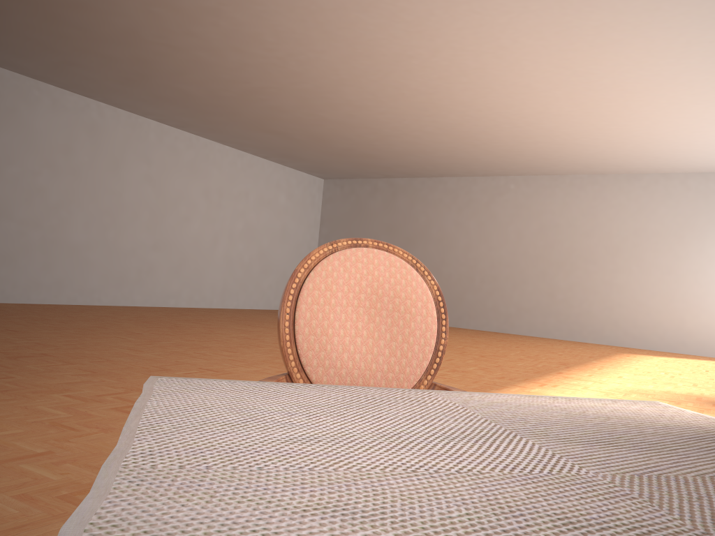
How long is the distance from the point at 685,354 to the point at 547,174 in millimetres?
5169

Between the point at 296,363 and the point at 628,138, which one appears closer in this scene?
the point at 296,363

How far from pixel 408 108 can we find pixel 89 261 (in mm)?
6837

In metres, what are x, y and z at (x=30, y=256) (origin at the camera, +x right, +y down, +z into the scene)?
(-5.90, -0.34, 11.16)

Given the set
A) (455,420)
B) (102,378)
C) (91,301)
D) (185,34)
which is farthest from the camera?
(91,301)

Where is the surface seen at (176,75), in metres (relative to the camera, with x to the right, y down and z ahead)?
(-2.95, -3.26, 10.07)

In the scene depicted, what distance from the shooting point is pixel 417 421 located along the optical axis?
0.66m

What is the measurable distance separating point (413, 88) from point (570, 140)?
3.95 meters

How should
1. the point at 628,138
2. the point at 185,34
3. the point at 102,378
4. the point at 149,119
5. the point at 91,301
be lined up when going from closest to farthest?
1. the point at 102,378
2. the point at 185,34
3. the point at 628,138
4. the point at 91,301
5. the point at 149,119

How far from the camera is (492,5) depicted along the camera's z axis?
6.74 meters

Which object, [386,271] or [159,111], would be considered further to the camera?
[159,111]

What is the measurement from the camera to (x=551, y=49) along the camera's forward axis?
7760 mm

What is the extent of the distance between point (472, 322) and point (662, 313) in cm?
446

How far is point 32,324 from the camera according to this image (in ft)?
25.4

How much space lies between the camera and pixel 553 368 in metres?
7.95

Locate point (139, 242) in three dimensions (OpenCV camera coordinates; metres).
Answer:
(-4.64, -0.70, 13.17)

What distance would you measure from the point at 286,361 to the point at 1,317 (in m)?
8.37

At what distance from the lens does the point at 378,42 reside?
803 centimetres

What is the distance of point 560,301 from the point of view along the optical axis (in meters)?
15.0

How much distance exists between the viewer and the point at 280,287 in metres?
17.3

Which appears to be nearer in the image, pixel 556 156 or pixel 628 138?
pixel 628 138

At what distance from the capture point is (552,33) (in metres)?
7.30

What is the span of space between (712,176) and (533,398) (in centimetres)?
1480
